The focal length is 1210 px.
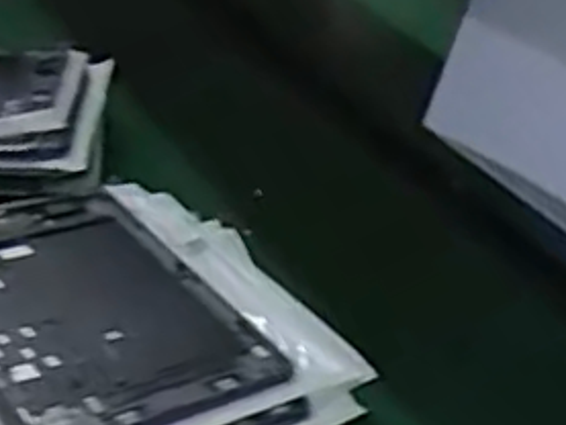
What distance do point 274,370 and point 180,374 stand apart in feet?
0.186

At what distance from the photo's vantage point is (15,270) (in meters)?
0.791

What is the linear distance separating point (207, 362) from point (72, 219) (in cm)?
18.1

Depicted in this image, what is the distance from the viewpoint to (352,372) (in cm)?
73.9

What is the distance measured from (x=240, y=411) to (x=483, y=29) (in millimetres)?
355

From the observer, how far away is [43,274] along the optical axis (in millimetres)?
791

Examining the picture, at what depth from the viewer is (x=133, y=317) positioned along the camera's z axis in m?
0.753

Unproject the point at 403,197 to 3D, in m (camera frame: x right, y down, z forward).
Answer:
(0.113, -0.014, 1.134)

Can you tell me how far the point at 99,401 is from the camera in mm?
688

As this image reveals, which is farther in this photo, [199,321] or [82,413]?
[199,321]

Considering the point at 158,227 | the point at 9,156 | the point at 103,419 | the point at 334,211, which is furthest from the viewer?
the point at 334,211

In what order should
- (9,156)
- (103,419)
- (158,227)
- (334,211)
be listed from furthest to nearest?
(334,211)
(9,156)
(158,227)
(103,419)

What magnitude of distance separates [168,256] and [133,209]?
5.8 cm

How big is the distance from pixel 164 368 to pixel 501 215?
0.487 metres

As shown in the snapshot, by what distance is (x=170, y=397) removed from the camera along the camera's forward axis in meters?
0.697

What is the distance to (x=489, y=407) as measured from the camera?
117.0cm

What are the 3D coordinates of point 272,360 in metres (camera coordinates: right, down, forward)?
(-0.006, 0.090, 0.729)

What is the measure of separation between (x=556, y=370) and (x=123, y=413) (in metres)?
0.573

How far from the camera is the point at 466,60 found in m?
0.908

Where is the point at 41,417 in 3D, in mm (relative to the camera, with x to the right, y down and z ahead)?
(-134, 114, 672)

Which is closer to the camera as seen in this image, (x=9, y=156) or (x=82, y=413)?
(x=82, y=413)

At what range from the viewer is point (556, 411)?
3.781ft

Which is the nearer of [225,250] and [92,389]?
[92,389]
